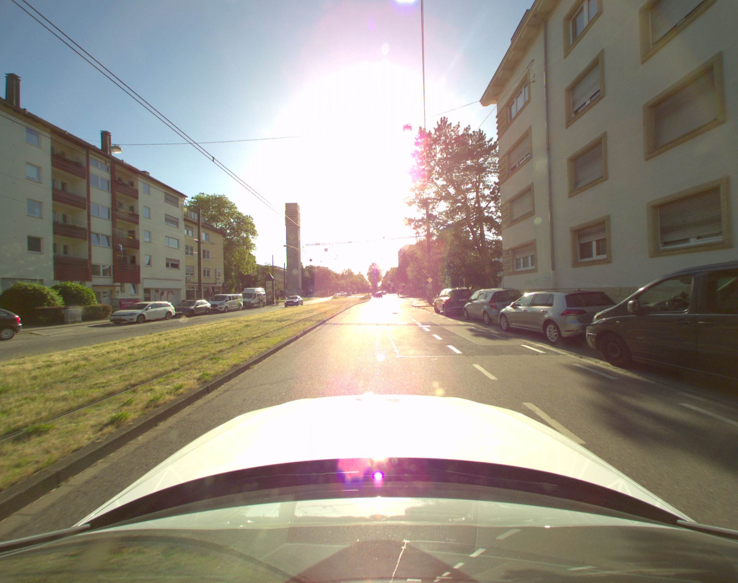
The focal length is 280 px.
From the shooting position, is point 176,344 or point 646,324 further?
point 176,344

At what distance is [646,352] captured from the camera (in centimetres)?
480

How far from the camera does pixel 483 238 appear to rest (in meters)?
30.2

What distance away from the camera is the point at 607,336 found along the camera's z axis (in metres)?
5.59

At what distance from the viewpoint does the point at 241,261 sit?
54099 mm

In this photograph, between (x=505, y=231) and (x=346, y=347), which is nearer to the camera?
(x=346, y=347)

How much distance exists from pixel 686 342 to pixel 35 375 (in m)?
10.7

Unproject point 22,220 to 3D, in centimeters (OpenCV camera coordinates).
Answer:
(-2610, -510, 2049)

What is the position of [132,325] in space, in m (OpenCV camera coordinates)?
(-16.03, 2.34, 18.33)

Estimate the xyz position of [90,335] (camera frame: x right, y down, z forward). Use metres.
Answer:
(-13.58, 2.14, 13.22)

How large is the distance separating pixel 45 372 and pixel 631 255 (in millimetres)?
15835

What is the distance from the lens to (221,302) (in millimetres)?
30109

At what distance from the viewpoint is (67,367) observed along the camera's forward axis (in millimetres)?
5376

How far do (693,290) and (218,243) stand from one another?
54022 millimetres

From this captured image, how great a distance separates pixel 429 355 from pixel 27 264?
102 feet

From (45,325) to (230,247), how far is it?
37.6 m

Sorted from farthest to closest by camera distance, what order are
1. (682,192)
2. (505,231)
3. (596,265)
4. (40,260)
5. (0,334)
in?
(40,260) → (505,231) → (0,334) → (596,265) → (682,192)

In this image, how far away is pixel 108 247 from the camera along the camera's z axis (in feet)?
89.4

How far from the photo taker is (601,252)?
1113 centimetres

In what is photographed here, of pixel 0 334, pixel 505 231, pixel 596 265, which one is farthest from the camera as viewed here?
pixel 505 231

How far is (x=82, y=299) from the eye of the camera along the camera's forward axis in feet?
71.0

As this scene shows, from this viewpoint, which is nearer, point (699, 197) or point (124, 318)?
point (699, 197)

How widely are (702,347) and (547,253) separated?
1146 cm
